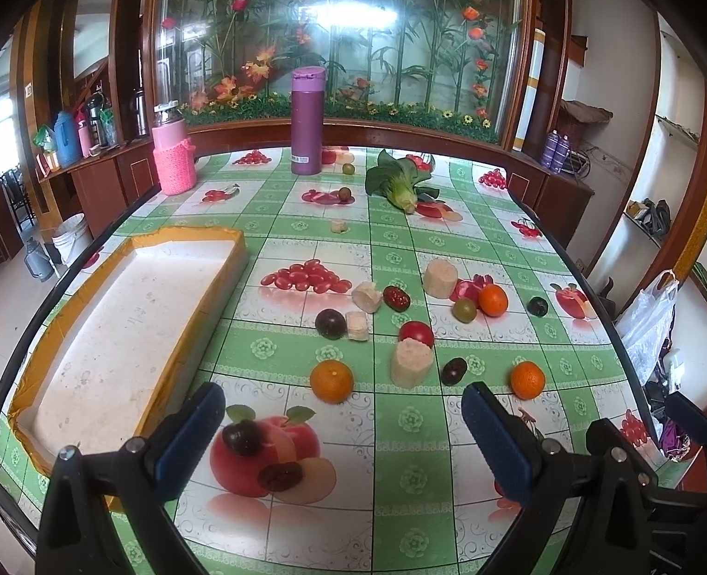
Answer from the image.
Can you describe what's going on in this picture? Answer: Robot gripper arms reach over a table with a green and white checked cloth, where assorted produce, pale chunks, bottles and a shallow tray are laid out in a room with wooden trim.
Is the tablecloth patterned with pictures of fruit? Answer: Yes, it is.
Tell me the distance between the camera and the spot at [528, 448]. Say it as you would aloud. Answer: Six centimetres.
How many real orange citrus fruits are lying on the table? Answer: Three.
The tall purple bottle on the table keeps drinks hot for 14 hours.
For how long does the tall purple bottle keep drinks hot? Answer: It keeps drinks hot for 14 hours.
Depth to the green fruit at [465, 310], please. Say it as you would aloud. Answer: Twenty-seven centimetres.
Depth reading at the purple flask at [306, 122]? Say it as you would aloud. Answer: Forty-six centimetres.
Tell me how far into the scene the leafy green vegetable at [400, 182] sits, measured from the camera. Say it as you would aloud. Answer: Forty-four centimetres.
